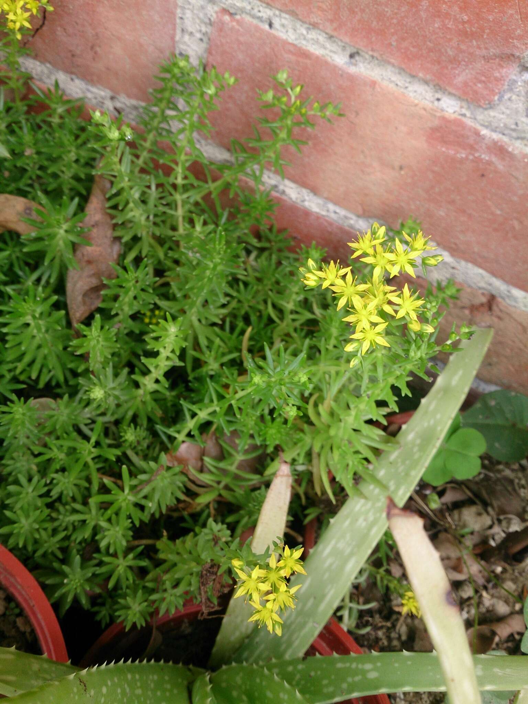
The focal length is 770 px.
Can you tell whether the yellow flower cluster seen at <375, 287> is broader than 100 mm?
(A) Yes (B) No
(B) No
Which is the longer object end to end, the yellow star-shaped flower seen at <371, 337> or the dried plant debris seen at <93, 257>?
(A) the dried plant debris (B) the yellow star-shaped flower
(A) the dried plant debris
